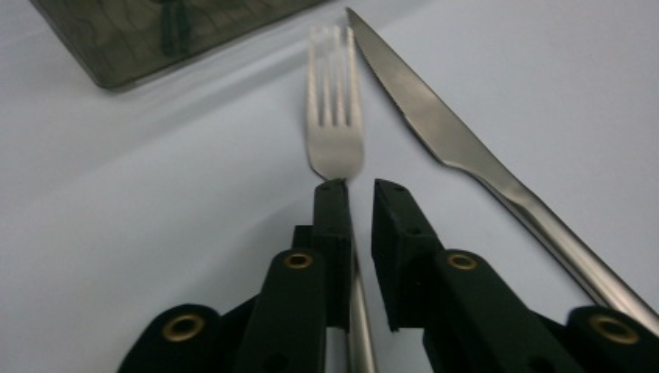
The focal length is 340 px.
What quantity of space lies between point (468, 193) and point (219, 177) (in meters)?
0.102

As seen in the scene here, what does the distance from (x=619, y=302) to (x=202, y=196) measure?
159mm

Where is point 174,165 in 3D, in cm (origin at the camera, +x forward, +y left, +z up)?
(13.8, 6.3, 0.9)

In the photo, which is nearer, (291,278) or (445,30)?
(291,278)

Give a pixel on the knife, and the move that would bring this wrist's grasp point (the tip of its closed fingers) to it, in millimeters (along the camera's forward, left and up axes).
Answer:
[457,146], offset (33, -46, 25)

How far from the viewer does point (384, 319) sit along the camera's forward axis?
110mm

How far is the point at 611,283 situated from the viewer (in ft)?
0.405

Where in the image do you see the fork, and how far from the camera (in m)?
(334, 132), 0.148 m

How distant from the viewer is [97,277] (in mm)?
117

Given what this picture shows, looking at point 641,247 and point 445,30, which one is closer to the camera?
point 641,247

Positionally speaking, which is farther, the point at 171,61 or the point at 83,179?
the point at 171,61

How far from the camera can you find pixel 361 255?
107mm

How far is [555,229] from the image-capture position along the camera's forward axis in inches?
5.19

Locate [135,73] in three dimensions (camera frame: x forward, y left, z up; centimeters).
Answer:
(14.7, 8.5, 5.0)

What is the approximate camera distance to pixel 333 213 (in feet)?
0.284

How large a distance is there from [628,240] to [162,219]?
18.2 cm

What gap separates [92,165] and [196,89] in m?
0.054

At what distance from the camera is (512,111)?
15.9 cm

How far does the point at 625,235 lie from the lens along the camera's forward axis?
0.134 metres
